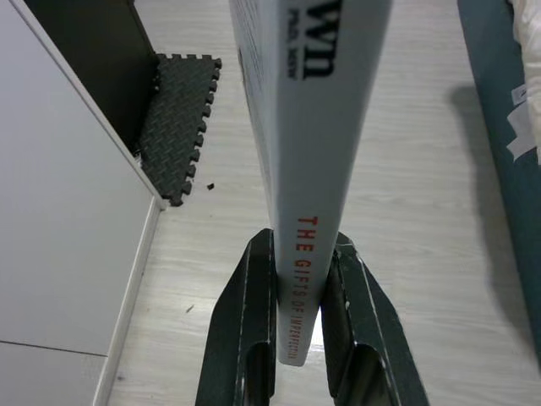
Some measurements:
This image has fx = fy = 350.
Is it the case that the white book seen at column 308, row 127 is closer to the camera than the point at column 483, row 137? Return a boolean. True
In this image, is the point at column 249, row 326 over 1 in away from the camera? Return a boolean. True
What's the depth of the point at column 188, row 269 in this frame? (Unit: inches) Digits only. 32.8
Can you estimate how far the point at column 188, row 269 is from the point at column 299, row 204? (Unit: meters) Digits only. 0.815
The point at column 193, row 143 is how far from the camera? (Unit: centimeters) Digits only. 100.4
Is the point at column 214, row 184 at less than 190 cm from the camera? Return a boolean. True
